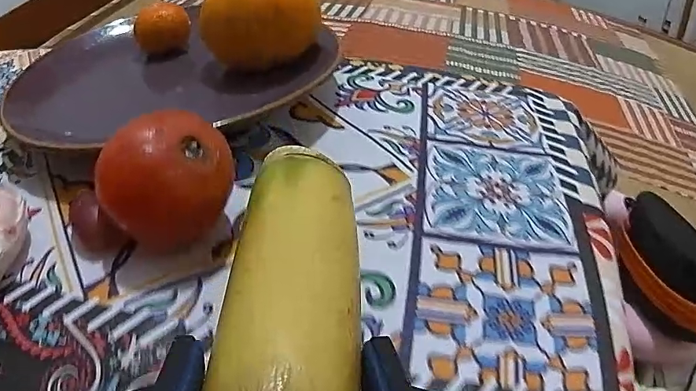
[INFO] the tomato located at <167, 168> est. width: 45 mm
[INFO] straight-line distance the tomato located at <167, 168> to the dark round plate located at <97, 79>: 171 mm
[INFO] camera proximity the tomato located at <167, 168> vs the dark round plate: the tomato
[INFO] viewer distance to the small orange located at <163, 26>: 283 mm
